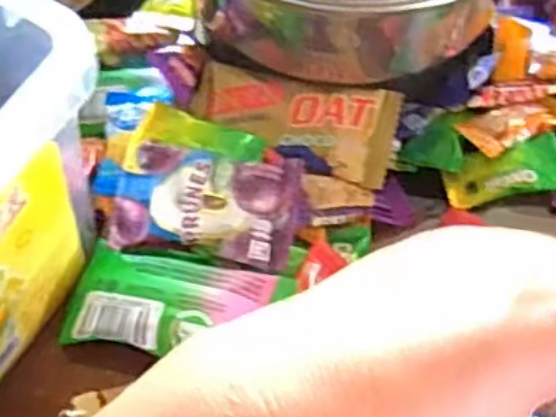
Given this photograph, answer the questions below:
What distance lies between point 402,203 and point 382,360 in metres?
0.160

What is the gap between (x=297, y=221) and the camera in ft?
1.021

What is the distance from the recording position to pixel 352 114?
334mm

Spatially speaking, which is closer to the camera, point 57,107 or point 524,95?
point 57,107

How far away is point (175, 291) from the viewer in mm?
286

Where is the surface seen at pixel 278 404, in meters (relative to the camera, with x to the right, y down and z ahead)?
(0.000, 0.045, 0.187)

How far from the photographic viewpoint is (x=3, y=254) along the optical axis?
256 mm

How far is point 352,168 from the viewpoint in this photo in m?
0.332

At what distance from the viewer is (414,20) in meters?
0.339

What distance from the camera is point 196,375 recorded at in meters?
0.199

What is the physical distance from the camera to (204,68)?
1.159 ft

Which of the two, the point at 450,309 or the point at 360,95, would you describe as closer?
the point at 450,309

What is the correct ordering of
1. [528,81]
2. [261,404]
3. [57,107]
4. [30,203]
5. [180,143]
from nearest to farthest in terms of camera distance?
1. [261,404]
2. [57,107]
3. [30,203]
4. [180,143]
5. [528,81]

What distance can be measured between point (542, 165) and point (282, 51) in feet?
0.392

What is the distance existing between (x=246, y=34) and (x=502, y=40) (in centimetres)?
11.9

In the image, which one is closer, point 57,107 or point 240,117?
point 57,107

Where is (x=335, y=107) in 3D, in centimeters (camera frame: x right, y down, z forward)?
(2.3, -4.1, 33.3)

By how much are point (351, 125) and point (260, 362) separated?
0.159 m

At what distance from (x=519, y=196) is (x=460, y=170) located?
0.028 metres

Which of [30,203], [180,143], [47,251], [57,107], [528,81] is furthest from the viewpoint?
[528,81]

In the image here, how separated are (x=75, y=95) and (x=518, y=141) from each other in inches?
7.72

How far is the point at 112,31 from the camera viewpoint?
379 millimetres

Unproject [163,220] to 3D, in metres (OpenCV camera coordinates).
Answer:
(-0.042, 0.004, 0.304)
